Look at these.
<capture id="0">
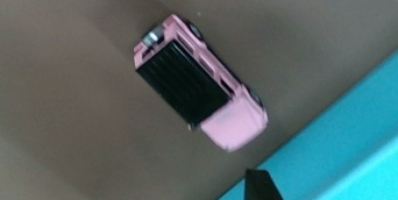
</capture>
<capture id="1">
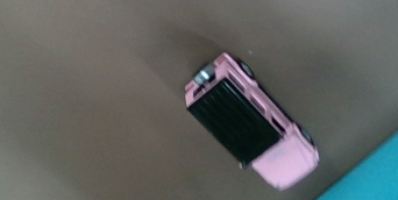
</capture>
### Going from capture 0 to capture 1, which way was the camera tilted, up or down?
up

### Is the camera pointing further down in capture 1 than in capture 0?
no

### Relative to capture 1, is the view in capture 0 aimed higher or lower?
lower

